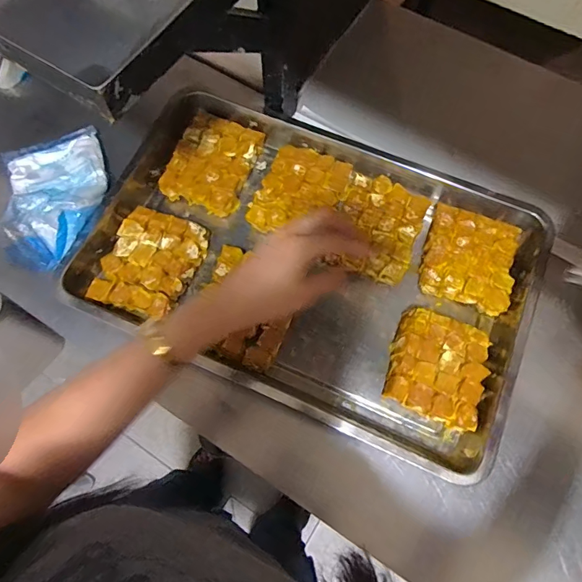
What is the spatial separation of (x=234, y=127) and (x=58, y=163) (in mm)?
268

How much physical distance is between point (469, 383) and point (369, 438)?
0.14 meters

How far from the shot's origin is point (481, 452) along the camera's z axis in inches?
19.76

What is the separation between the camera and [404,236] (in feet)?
1.97

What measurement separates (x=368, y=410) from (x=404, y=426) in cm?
4.8

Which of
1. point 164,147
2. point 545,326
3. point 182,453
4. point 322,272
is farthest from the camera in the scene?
point 182,453

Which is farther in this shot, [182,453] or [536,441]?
[182,453]

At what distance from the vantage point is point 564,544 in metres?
0.50

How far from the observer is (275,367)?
567 millimetres

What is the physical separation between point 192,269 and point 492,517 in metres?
0.49

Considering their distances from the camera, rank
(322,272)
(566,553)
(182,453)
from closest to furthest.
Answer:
(322,272) → (566,553) → (182,453)

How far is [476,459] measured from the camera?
50.5 cm

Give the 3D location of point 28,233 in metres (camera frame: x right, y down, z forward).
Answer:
(-0.355, -0.078, 0.587)

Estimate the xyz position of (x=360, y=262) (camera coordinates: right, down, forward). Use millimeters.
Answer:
(95, -39, 595)

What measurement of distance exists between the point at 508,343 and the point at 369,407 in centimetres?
19.3

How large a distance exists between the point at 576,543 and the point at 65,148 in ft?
2.81

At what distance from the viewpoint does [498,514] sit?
0.52 meters

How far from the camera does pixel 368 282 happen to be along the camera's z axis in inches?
24.31

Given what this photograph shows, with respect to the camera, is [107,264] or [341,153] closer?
[107,264]

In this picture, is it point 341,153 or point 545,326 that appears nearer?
point 545,326

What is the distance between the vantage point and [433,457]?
531 millimetres

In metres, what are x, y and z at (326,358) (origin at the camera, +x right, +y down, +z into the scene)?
(0.048, 0.090, 0.582)

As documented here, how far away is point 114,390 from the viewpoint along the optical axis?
341 millimetres
